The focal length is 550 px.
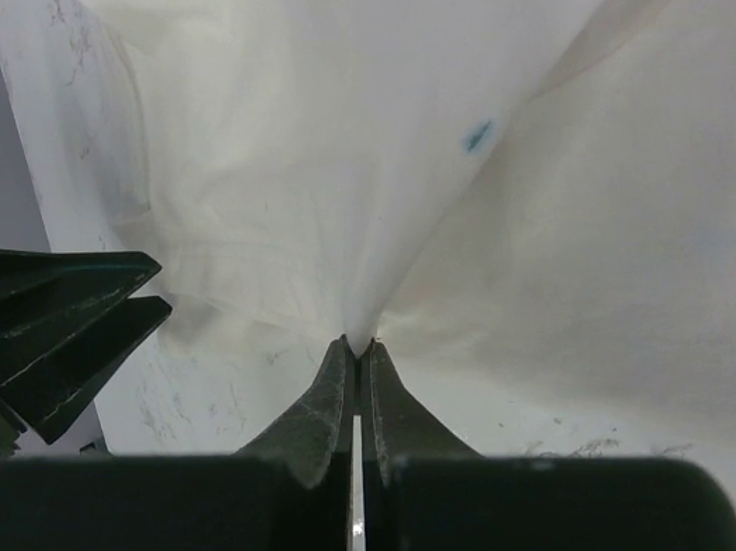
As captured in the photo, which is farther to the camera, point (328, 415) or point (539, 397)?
point (539, 397)

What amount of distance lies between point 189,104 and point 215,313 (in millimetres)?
95

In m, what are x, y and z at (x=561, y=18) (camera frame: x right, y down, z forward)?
(0.046, -0.061, 0.129)

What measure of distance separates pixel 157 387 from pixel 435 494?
35.6 cm

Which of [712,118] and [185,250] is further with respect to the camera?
[185,250]

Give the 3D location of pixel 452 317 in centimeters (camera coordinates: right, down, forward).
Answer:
(2.8, 1.4, 18.3)

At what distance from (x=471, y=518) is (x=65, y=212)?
0.398 metres

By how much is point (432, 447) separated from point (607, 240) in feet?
0.296

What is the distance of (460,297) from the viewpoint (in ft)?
0.584

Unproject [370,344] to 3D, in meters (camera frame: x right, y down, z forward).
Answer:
(0.001, 0.018, 0.144)

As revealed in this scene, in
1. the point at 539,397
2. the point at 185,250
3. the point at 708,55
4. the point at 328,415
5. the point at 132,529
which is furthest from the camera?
the point at 185,250

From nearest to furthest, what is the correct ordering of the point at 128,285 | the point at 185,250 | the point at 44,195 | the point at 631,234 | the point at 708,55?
the point at 708,55
the point at 631,234
the point at 128,285
the point at 185,250
the point at 44,195

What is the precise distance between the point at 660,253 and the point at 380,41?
9.8 centimetres

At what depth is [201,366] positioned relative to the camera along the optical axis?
1.010ft

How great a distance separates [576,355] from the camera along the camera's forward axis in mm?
159

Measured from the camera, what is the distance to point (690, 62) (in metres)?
0.120

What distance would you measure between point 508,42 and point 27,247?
0.429 m

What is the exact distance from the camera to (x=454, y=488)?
0.108 ft

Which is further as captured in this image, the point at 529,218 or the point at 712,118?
the point at 529,218

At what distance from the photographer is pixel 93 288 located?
0.231 m

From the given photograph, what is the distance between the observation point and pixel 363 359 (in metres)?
0.129

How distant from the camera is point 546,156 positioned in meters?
0.147

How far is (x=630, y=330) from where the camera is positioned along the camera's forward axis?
147mm
